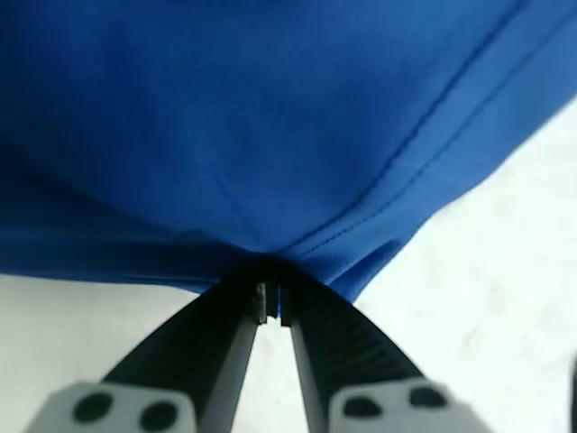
1. How far does pixel (558, 120) lie from the point of view of this shot? Reply in plain English.
Its depth is about 3.6 in.
2. I'm trying to tell which is farther from the camera, pixel (290, 231) or pixel (50, 355). Reply in plain English.
Pixel (50, 355) lies farther out.
3. quick q: pixel (414, 400) under 5 in from the cam?
yes
4. Compared with pixel (513, 401), is pixel (554, 116) farther from the camera?
no
